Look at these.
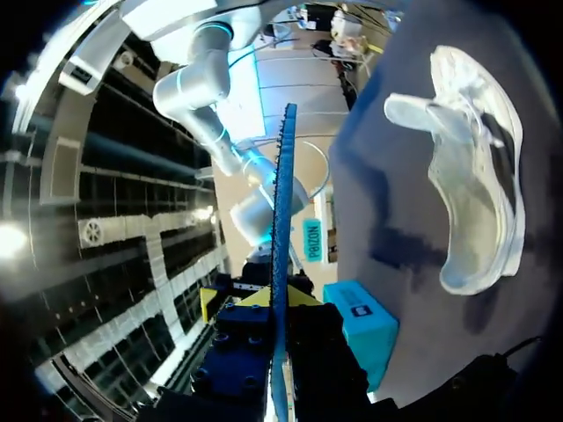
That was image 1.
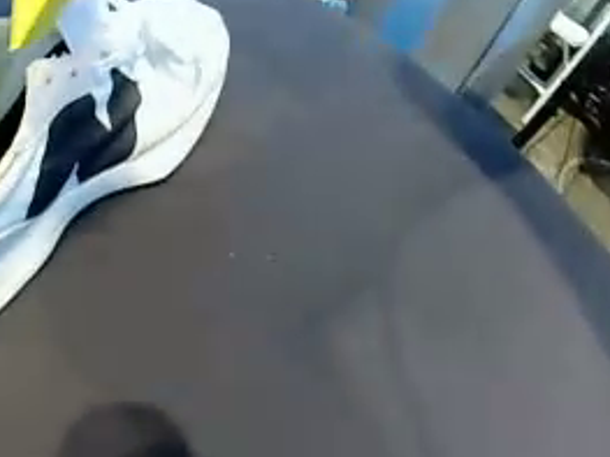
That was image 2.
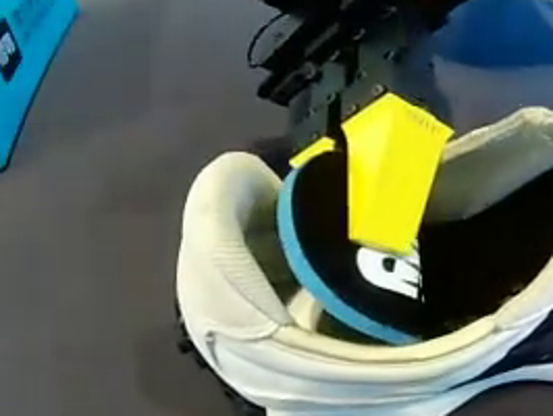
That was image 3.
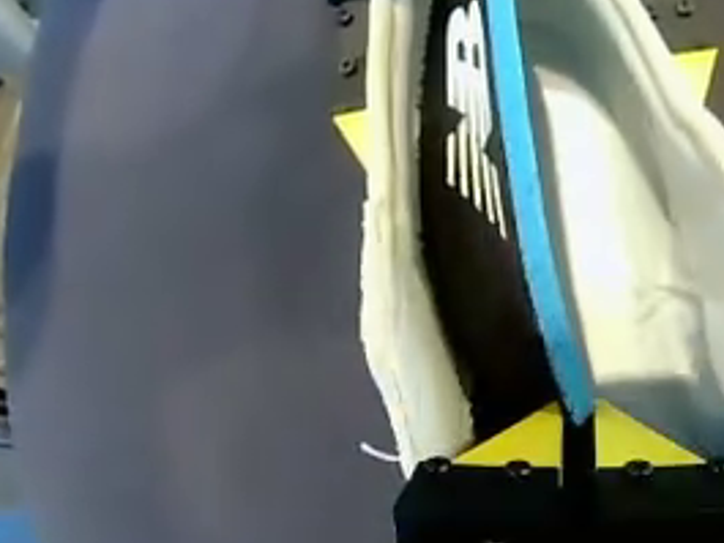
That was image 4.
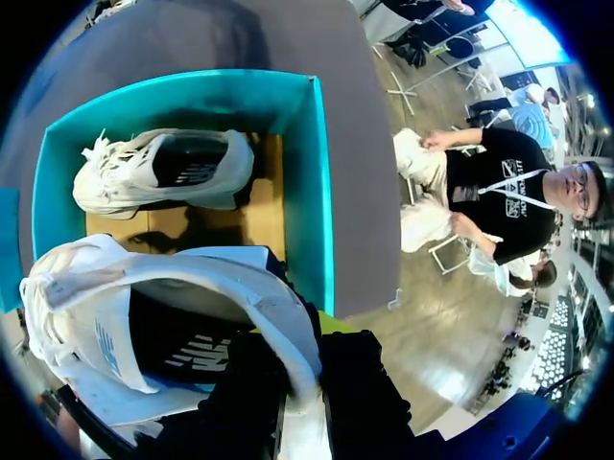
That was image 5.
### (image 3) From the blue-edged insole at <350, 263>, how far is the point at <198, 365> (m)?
The point at <198, 365> lies at a distance from the blue-edged insole at <350, 263> of about 0.12 metres.

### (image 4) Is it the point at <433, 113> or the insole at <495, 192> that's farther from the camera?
Between the point at <433, 113> and the insole at <495, 192>, the greater distance from the camera belongs to the point at <433, 113>.

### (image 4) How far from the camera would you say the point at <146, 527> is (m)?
The depth at the point at <146, 527> is 0.24 metres.

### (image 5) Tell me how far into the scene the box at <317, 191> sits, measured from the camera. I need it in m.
The distance from the camera to the box at <317, 191> comes out to 0.18 metres.

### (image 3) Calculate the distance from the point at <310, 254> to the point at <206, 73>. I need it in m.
Measured in 3D, the distance from the point at <310, 254> to the point at <206, 73> is 0.30 metres.

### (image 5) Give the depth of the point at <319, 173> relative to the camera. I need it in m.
The distance from the camera to the point at <319, 173> is 0.17 metres.

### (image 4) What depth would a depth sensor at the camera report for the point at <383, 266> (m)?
The picture puts the point at <383, 266> at a depth of 0.12 metres.

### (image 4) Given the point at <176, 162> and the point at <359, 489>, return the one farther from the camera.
Between the point at <359, 489> and the point at <176, 162>, the one that lies farther from the camera is the point at <176, 162>.

